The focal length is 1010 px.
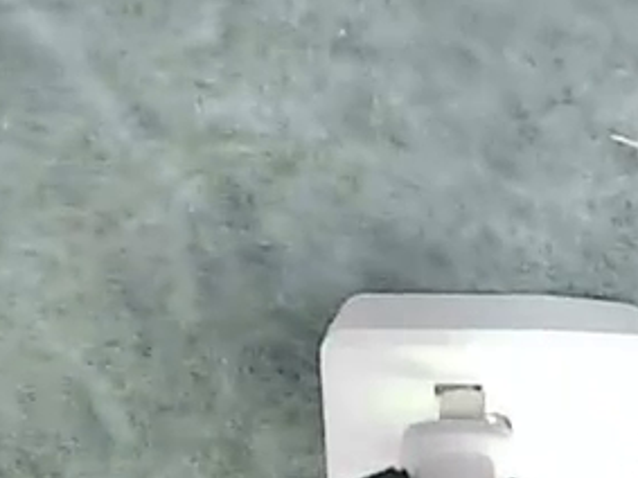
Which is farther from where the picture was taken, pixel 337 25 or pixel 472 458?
pixel 337 25

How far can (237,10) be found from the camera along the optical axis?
0.15 m

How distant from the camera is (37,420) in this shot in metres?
0.19

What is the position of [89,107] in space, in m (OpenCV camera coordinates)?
(-0.033, -0.019, 0.161)

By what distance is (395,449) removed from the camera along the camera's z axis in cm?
14.8

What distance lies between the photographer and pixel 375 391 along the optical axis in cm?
14.7

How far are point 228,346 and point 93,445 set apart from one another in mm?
33

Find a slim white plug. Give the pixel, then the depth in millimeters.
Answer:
[445, 458], 127 millimeters

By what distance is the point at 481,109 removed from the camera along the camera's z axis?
150mm

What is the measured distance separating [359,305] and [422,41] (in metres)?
0.04

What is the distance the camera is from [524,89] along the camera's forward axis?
0.15 meters

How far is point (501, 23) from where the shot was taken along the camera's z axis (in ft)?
0.47

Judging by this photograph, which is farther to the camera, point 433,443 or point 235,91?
point 235,91

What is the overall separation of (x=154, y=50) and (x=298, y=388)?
2.38 inches

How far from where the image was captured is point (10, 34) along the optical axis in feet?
0.52

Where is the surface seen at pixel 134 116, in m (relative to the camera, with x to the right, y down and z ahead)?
(-0.027, -0.018, 0.160)

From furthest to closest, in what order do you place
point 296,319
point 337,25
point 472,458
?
point 296,319, point 337,25, point 472,458

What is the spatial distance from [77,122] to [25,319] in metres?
0.04
